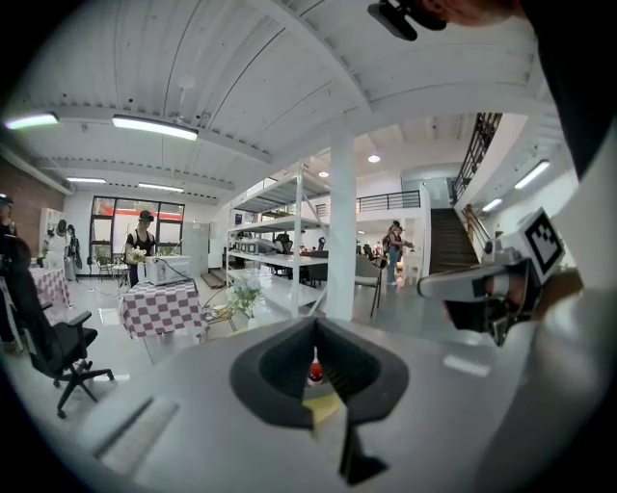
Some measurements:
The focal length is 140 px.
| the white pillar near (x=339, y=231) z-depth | 1.49 m |
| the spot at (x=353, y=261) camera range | 1.56 m |
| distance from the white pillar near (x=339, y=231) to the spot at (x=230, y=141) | 2.25 m |
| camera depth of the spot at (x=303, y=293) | 1.70 m |
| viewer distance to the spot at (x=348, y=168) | 1.48 m |
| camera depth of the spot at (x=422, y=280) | 0.15 m |
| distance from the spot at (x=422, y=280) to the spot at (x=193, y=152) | 3.55 m |
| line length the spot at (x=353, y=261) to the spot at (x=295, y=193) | 1.09 m |
